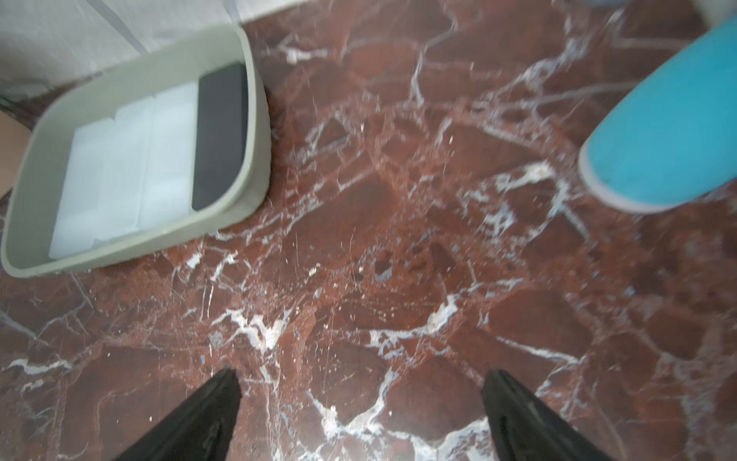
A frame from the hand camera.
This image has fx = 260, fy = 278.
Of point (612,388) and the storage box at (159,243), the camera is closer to point (612,388).
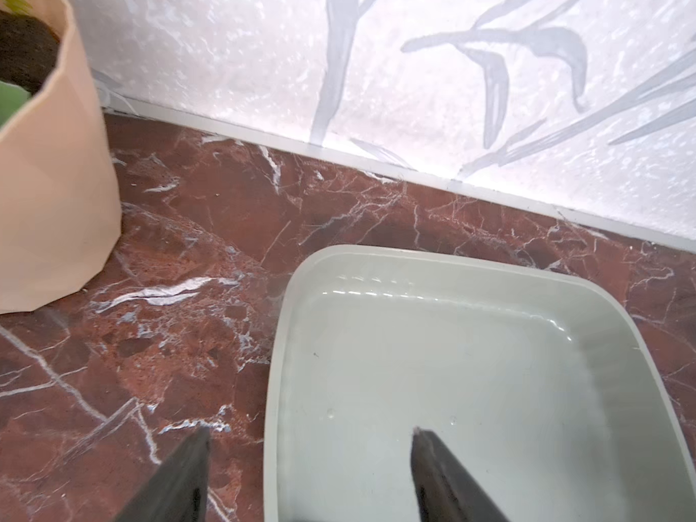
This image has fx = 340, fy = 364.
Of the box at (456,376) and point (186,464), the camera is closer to point (186,464).
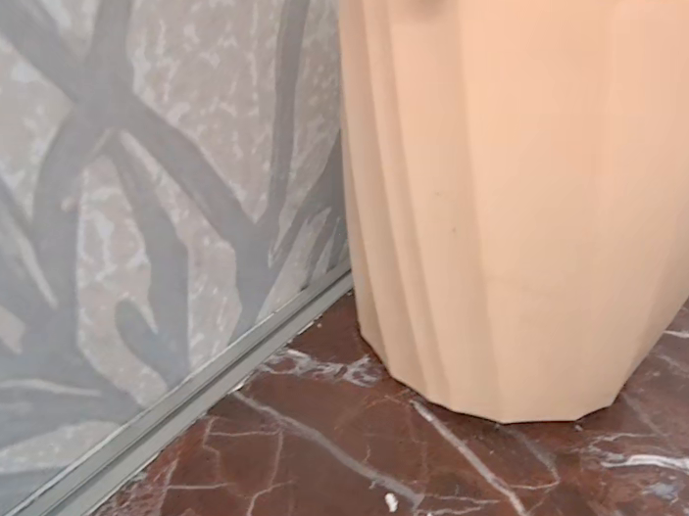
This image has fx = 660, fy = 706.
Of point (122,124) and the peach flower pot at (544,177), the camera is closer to the peach flower pot at (544,177).
